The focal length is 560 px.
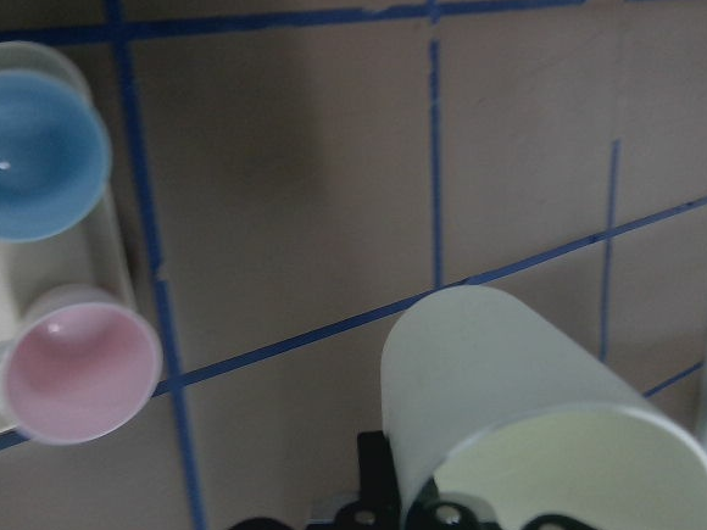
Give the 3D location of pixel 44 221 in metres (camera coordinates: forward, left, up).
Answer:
(0.323, 0.178, 0.025)

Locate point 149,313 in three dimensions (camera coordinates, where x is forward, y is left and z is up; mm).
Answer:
(398, 144, -34)

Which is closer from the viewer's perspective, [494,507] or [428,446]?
[428,446]

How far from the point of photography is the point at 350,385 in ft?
1.727

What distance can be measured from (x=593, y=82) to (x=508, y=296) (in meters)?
0.507

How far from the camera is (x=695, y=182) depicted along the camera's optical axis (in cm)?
74.2

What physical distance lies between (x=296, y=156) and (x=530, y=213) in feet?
0.926

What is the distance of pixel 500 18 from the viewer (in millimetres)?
511

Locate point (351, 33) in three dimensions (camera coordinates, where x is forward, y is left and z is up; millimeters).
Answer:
(448, 2, 185)

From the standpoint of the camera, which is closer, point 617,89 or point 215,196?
point 215,196

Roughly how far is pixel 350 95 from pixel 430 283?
0.207m

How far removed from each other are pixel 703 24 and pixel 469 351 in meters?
0.727

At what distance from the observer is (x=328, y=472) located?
536 millimetres

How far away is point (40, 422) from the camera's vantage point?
12.76 inches

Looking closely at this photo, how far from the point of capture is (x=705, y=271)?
79.5cm

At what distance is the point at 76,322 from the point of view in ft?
1.217

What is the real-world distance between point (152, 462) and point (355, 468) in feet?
0.669

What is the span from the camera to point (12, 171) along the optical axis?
1.067ft

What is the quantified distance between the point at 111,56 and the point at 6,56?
57 millimetres

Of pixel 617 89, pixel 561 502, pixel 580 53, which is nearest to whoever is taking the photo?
pixel 561 502

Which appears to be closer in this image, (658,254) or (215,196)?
(215,196)

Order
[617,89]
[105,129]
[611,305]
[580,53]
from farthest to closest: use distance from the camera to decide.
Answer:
[611,305] > [617,89] > [580,53] > [105,129]

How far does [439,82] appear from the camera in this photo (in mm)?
481
